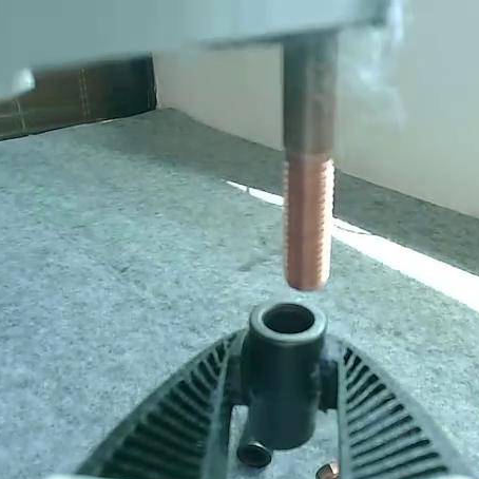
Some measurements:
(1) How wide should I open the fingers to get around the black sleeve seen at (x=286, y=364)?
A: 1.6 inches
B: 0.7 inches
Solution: B
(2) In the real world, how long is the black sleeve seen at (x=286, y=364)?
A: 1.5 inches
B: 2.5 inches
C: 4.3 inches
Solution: A
